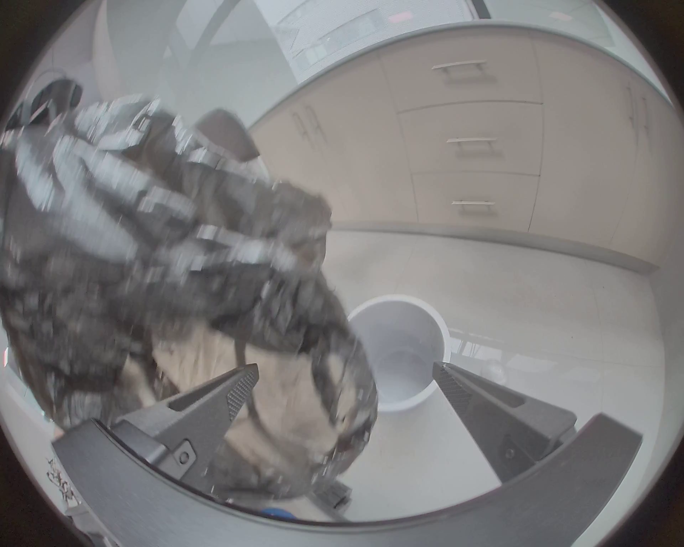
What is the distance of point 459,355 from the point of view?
0.46 metres

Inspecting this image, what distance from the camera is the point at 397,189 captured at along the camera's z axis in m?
0.70

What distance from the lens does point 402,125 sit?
19.54 inches

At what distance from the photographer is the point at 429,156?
1.744ft

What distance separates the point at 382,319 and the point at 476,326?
33.3 cm

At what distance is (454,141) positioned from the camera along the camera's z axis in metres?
0.44

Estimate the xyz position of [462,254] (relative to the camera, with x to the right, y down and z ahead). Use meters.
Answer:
(0.511, -0.080, 0.697)

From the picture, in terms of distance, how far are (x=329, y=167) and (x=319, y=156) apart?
2.75 inches

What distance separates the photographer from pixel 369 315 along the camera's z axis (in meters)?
0.42

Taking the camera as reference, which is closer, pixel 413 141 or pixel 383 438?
pixel 383 438

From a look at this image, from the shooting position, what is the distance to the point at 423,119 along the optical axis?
44.6 cm

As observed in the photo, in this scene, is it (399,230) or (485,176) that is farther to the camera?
(399,230)

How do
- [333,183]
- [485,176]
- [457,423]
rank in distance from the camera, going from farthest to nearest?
[333,183], [485,176], [457,423]

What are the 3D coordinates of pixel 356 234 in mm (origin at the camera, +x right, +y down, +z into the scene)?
(84, -235, 1093)

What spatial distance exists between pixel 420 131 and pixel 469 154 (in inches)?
6.76

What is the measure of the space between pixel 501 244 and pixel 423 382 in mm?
662

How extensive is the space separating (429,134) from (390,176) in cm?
22.4

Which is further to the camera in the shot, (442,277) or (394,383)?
(442,277)

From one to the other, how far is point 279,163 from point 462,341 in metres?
1.16

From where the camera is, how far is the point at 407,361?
498 mm

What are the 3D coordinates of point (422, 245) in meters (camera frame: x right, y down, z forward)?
(0.380, -0.131, 0.826)

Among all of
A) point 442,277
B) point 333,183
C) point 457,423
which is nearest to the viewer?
point 457,423

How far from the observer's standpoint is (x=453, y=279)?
64.3cm
